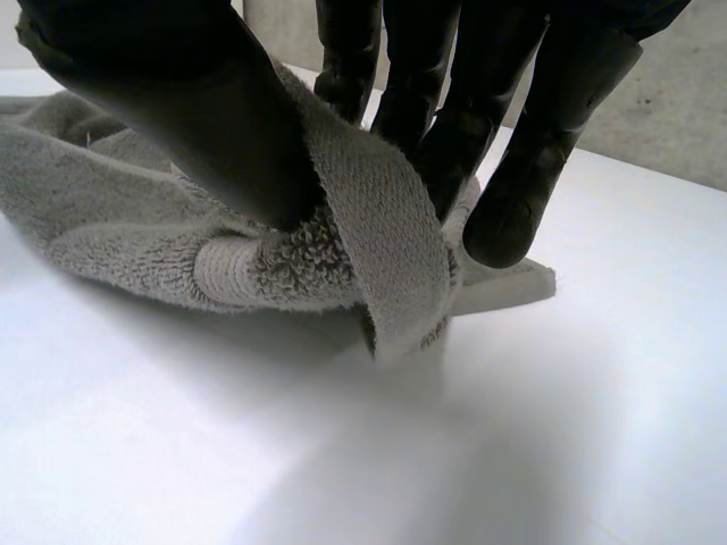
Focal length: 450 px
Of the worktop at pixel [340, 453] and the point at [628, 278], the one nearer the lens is the worktop at pixel [340, 453].
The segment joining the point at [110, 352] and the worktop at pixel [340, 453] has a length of 0.115 m.
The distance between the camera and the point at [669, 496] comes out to 0.179 m.
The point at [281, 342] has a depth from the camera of 0.223 m.
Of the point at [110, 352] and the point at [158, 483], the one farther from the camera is the point at [110, 352].
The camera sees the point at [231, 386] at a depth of 0.197 m.
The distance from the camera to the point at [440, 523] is 0.161 m.
